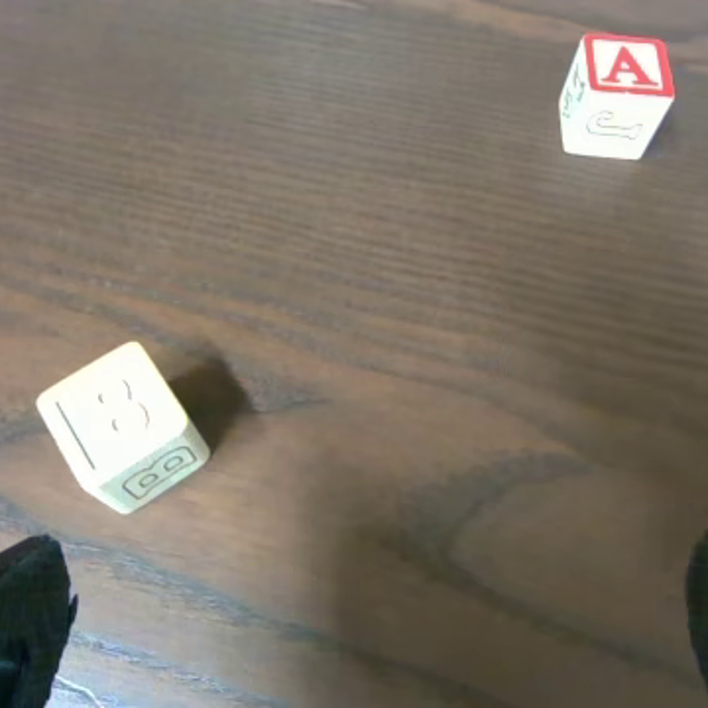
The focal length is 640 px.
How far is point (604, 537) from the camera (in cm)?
18.0
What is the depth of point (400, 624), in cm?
16.9
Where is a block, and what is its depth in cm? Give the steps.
Position in the image: (130, 443)
Opposite edges: (81, 367), (160, 492)
Span in the image = √((160 − 81)² + (492 − 367)²) = 148 px
Physical span ≈ 4.0 cm
Depth = focal length × physical span / span in the image = 640 × 4.0 / 148 = 17.3 cm
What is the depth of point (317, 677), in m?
0.163
